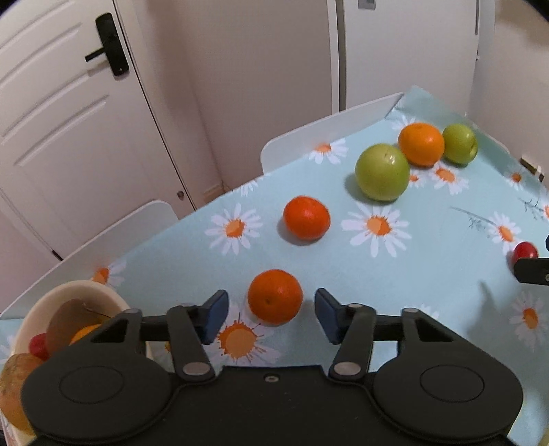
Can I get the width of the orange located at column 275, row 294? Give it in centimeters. 3.6 centimeters.
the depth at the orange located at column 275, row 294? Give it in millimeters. 161 millimeters.
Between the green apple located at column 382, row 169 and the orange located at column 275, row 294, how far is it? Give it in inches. 5.6 inches.
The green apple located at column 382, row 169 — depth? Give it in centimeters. 20.5 centimeters.
